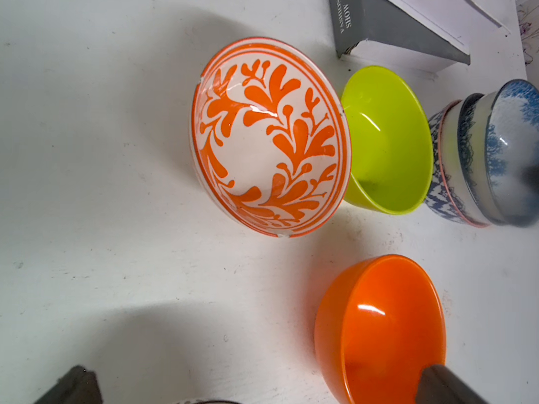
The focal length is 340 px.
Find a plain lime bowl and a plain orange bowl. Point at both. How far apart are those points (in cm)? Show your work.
Plain lime bowl: at (391, 175), depth: about 30.2 cm
Plain orange bowl: at (381, 322), depth: about 27.7 cm
Difference in the image plane: about 11.7 cm
Depth difference = 30.2 - 27.7 = 2.5 cm
Straight-line distance = sqrt(difference in the image plane^2 + depth difference^2) = sqrt(11.7^2 + 2.5^2) = 12.0 cm
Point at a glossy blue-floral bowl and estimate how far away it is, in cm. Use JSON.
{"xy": [506, 131], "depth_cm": 32.5}
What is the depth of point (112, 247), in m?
0.193
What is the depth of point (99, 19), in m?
0.211
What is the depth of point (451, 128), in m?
0.288
